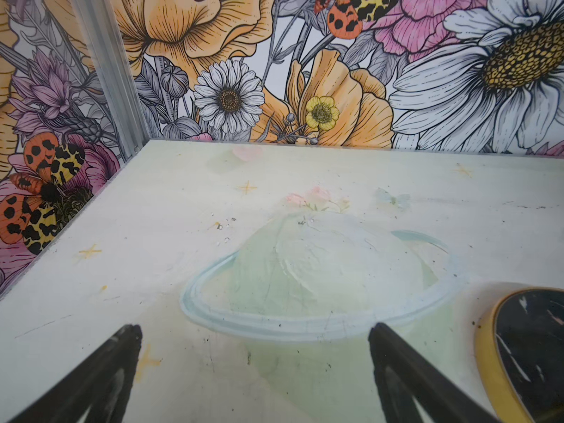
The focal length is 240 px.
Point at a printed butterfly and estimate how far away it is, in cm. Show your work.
Pixel: (24, 213)
Endpoints: (19, 240), (57, 140)
Span in the image = √((57 − 19)² + (240 − 140)²) = 107 px
Physical span ≈ 12.9 cm
Distance = focal length × physical span ÷ span in the image = 240 × 12.9 ÷ 107 = 28.9 cm
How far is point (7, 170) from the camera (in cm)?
26.9
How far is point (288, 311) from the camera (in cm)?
20.5
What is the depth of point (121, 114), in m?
0.435
